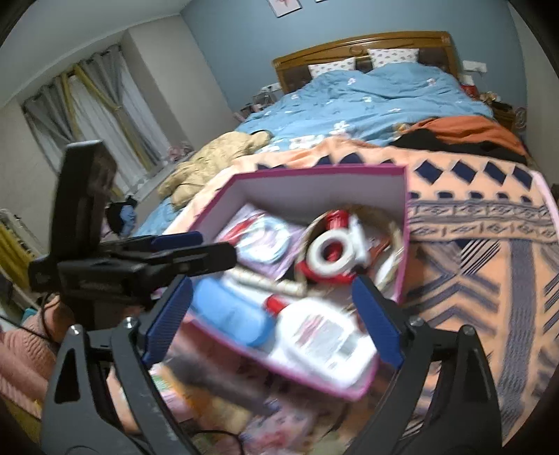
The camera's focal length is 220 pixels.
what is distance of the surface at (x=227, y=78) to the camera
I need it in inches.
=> 84.2 in or so.
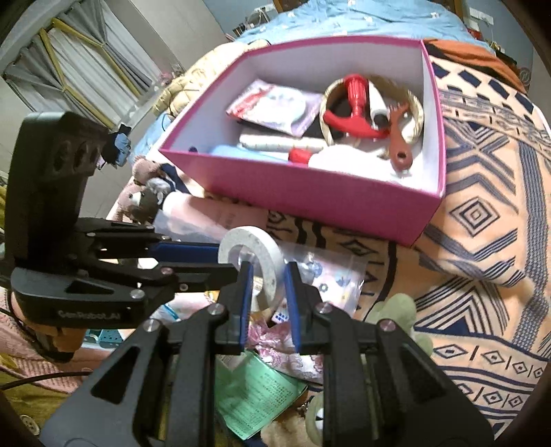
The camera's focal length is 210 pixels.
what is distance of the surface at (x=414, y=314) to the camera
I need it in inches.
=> 3.6 in or so.
